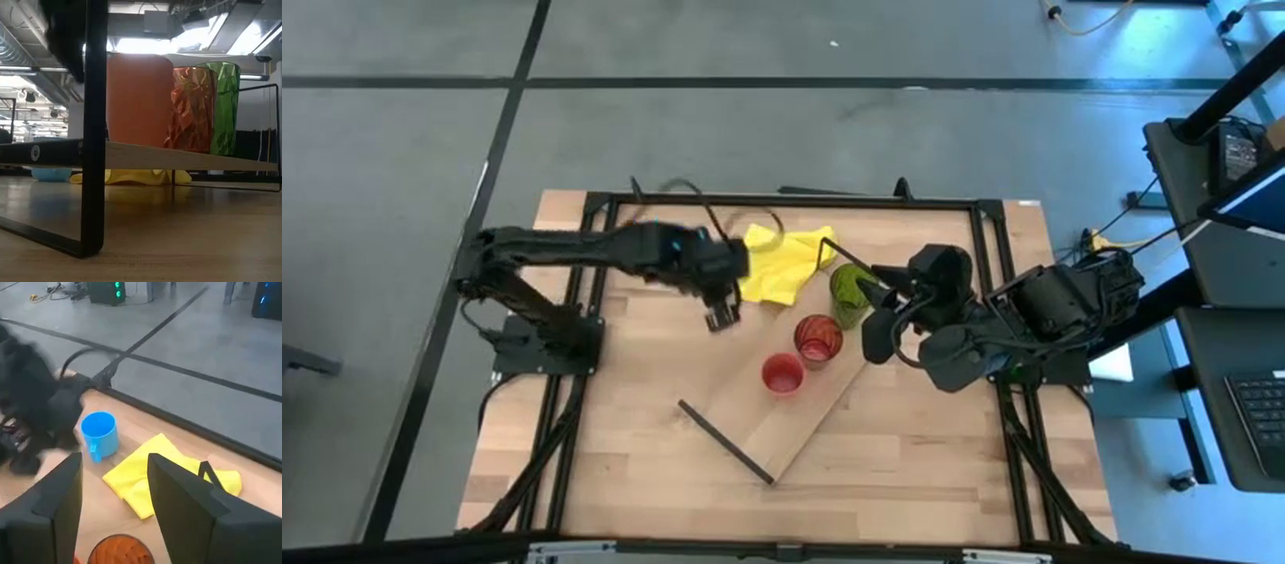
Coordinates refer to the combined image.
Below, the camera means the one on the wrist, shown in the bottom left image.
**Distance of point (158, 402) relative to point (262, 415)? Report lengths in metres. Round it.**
0.8

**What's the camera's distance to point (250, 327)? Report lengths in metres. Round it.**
2.9

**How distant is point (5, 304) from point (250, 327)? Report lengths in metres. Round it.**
4.4

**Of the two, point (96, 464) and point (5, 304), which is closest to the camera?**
point (96, 464)

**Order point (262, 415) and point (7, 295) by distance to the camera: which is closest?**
point (262, 415)

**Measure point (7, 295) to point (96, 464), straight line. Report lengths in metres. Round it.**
5.6

